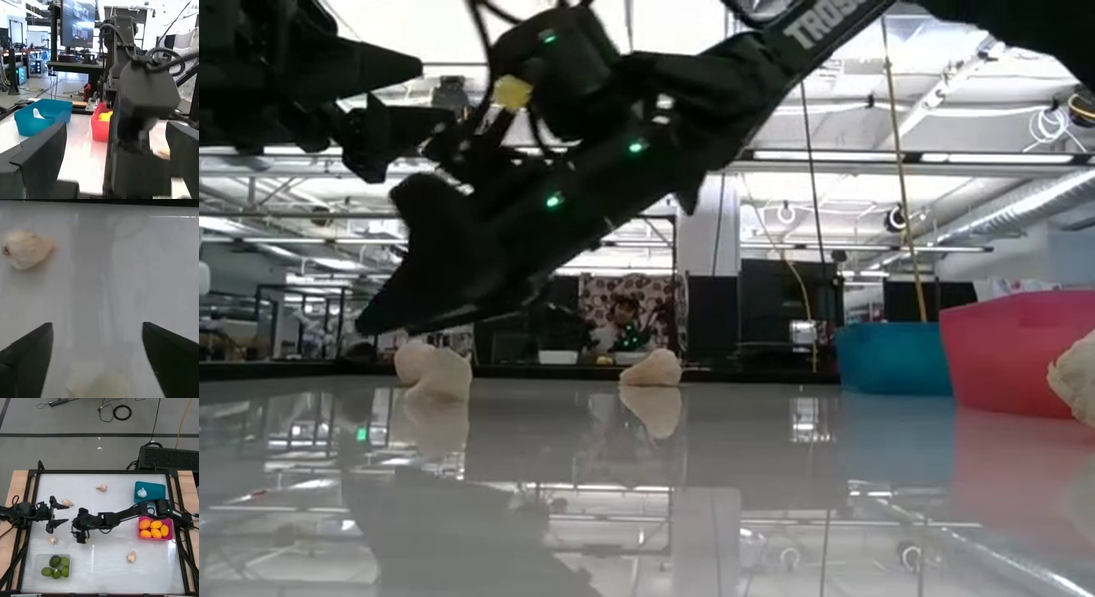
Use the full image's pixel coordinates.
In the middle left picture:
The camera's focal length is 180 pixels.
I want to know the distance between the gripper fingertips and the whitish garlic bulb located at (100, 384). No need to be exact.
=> 50 millimetres
